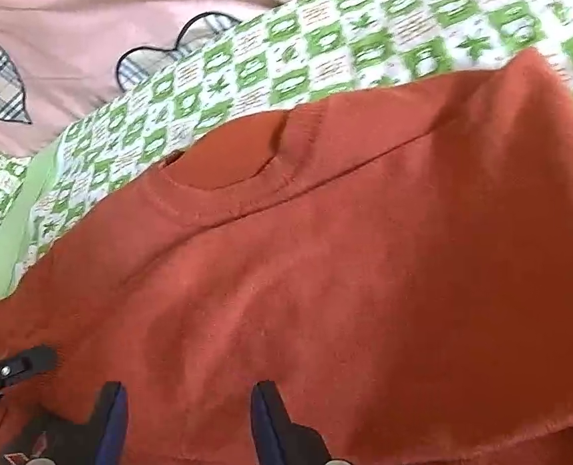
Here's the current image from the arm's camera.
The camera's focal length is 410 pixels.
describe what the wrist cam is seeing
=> A reddish-orange garment with a round neckline is spread out and fills most of the view. Behind it are a green-and-white checked fabric and a pink fabric with plaid heart-like shapes. Dark gripper fingers poke in at the bottom.
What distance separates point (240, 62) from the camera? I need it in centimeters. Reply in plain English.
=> The distance from the camera to point (240, 62) comes out to 40.1 centimeters.
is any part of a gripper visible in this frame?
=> Yes, dark gripper fingers show along the bottom edge.
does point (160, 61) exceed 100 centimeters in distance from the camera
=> no
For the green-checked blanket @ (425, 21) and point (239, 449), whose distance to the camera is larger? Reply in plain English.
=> Comparing how far the green-checked blanket @ (425, 21) and point (239, 449) are from the camera, the farther is the green-checked blanket @ (425, 21).
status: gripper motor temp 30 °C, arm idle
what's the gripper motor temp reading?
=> 30 °C
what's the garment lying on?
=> It's lying on a green-and-white checked fabric with small printed pictures.
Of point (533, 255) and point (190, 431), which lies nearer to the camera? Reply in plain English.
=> Between point (533, 255) and point (190, 431), the one closer to the camera is point (533, 255).
